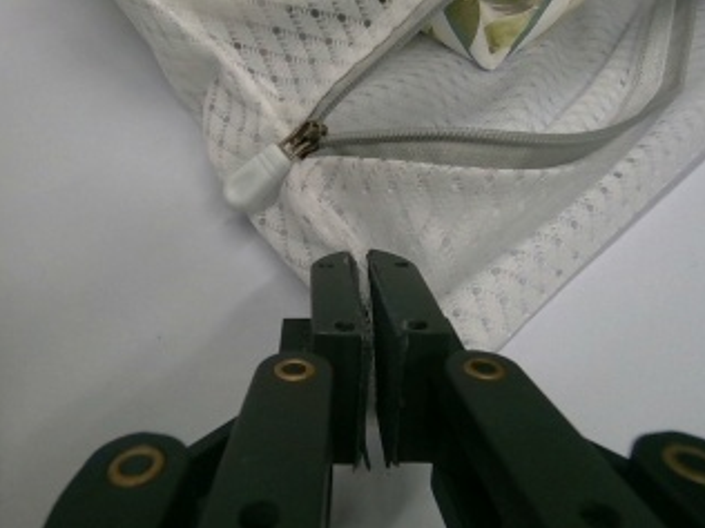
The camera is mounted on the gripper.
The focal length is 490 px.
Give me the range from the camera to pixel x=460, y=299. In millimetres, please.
The camera is 103 millimetres from pixel x=460, y=299.
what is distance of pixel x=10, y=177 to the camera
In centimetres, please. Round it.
About 13 centimetres.
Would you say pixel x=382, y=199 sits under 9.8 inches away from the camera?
Yes
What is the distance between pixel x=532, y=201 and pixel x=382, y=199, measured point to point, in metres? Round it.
It comes to 0.05 metres.
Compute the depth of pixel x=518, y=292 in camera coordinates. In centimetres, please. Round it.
Somewhere near 12 centimetres.
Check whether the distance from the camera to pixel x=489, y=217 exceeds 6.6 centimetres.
Yes
